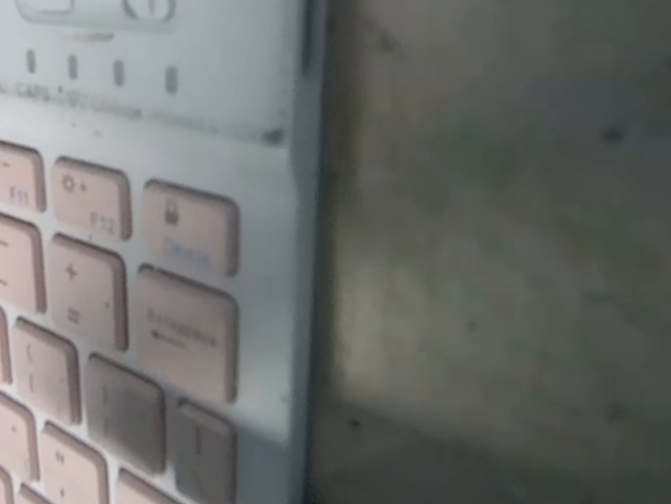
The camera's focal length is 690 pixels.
[request] Does the spot at (x=15, y=480) or the spot at (x=632, y=480) sit farther from the camera?
[reply] The spot at (x=15, y=480).
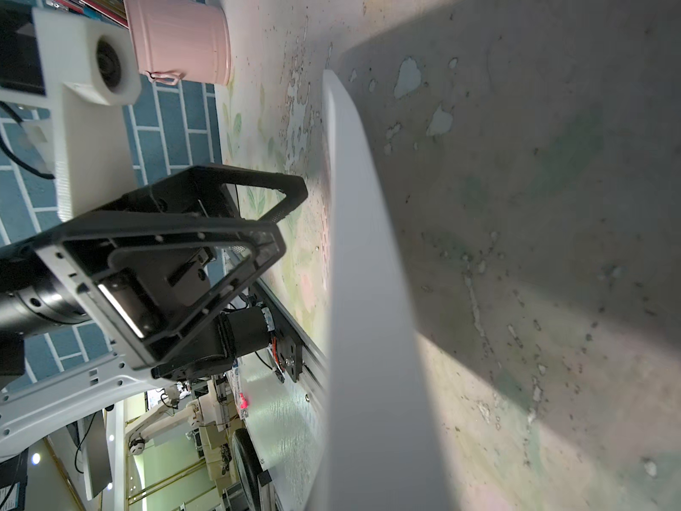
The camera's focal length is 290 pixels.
[request] Does the spot at (x=498, y=363) or the spot at (x=616, y=445) sit farther from the camera?
[reply] The spot at (x=498, y=363).
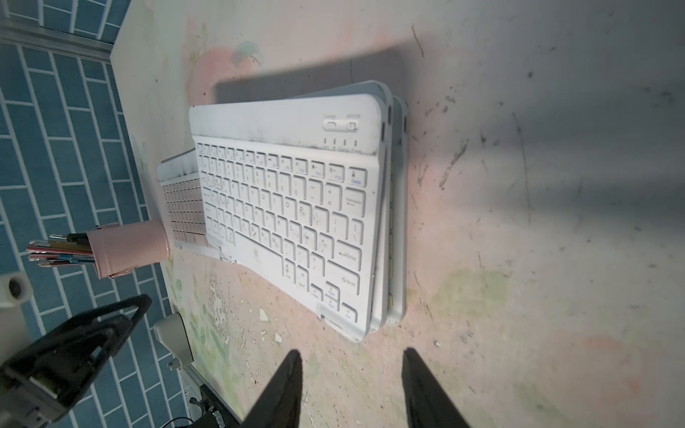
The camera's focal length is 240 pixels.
[request] Does the spot at (x=90, y=278) or the spot at (x=350, y=106) sit farther from the camera?
[reply] The spot at (x=90, y=278).
